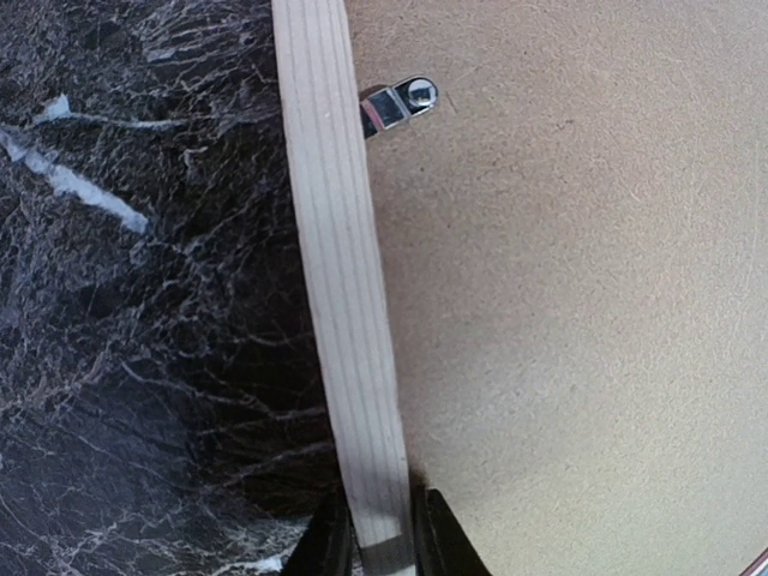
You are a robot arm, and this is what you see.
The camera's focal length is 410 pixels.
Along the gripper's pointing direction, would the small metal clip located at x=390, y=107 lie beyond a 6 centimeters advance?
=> Nope.
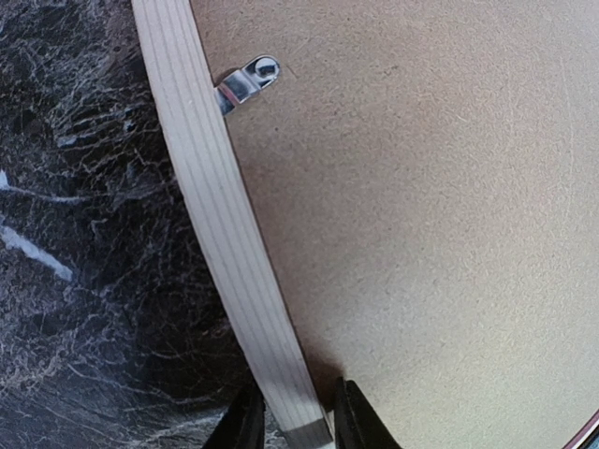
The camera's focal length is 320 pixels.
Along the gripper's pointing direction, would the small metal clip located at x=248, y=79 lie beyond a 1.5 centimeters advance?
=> Yep.
